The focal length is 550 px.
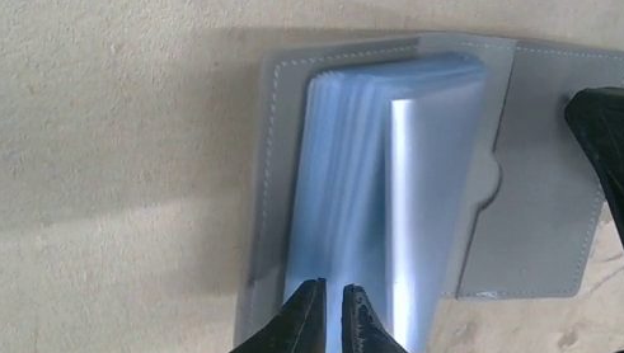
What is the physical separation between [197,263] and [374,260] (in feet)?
0.20

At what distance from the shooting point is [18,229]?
0.539 ft

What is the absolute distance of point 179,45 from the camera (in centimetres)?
15.4

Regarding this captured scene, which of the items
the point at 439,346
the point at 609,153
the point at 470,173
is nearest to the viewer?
the point at 609,153

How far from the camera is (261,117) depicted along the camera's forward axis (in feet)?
0.56

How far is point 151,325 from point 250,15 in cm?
11.0

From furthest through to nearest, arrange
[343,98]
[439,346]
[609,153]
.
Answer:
[439,346] → [609,153] → [343,98]

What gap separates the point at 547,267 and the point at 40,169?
20.8cm

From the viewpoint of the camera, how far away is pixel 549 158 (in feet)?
0.70

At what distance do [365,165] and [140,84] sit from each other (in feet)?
0.22

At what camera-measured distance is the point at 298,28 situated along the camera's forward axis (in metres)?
0.16

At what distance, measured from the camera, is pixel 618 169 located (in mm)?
166

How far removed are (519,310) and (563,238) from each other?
0.140ft

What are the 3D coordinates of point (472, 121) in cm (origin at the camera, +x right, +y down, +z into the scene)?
(4.9, -1.7, 16.5)

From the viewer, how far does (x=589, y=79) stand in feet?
0.66

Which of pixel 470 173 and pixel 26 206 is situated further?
pixel 470 173

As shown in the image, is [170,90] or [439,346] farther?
[439,346]

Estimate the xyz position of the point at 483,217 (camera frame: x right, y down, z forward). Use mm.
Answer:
(70, 17, 217)

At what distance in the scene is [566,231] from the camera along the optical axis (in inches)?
9.32

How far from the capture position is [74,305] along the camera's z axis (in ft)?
0.59

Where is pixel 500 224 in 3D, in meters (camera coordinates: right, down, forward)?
(0.079, 0.020, 0.222)

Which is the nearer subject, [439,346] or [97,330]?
[97,330]
